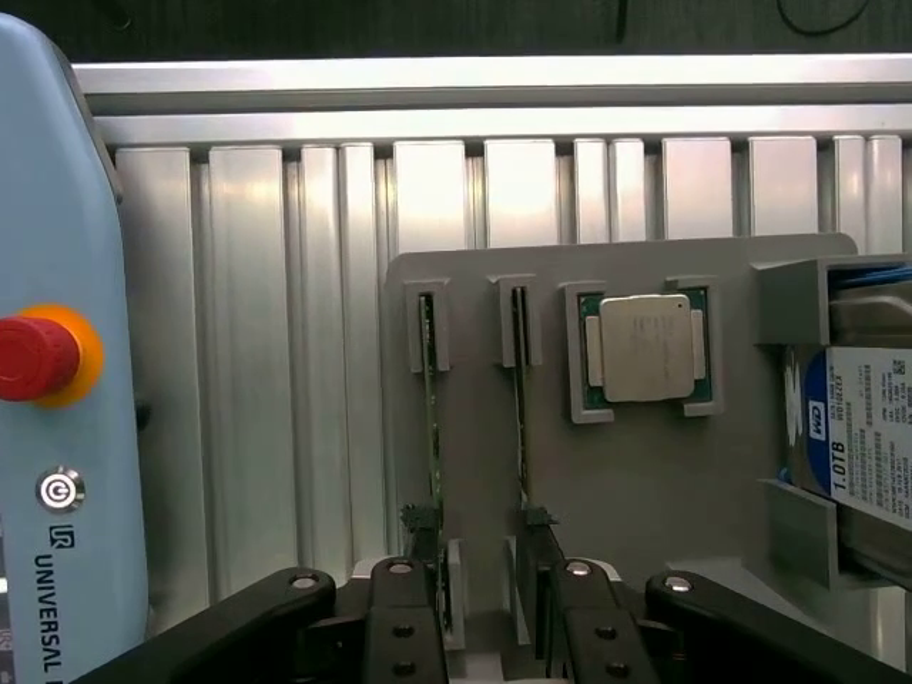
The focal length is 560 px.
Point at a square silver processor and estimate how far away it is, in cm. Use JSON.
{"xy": [647, 346], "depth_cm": 22.9}
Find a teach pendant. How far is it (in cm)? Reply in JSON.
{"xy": [56, 398], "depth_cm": 20.2}
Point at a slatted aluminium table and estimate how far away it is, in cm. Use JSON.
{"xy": [285, 358], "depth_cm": 24.5}
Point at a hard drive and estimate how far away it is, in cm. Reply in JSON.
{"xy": [864, 442], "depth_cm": 19.7}
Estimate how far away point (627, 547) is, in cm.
24.4
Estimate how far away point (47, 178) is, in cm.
20.0
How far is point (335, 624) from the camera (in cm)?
9.8
